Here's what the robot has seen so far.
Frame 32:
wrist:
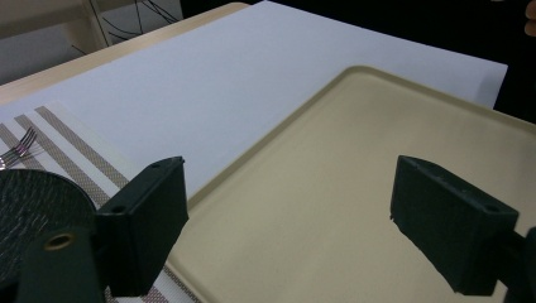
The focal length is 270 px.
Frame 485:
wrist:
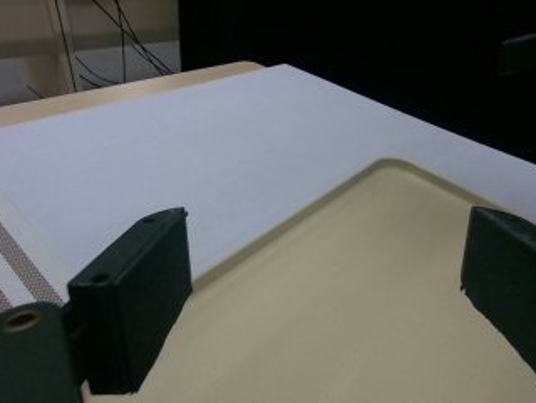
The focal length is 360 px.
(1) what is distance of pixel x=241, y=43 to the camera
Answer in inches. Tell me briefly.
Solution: Looks like 47.1 in.
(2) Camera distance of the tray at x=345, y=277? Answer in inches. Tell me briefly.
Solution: 11.1 in, roughly.
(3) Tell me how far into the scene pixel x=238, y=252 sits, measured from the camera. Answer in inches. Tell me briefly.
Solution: Pixel x=238, y=252 sits about 10.9 in away.
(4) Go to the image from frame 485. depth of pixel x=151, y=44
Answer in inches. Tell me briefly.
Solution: 59.6 in or so.
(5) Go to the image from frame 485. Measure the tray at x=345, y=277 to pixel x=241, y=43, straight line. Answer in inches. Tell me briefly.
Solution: approx 43.0 in
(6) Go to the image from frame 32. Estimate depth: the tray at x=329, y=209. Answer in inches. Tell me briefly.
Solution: I'd estimate 10.0 in.
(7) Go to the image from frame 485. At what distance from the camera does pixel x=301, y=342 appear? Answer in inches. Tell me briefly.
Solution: About 9.2 in.
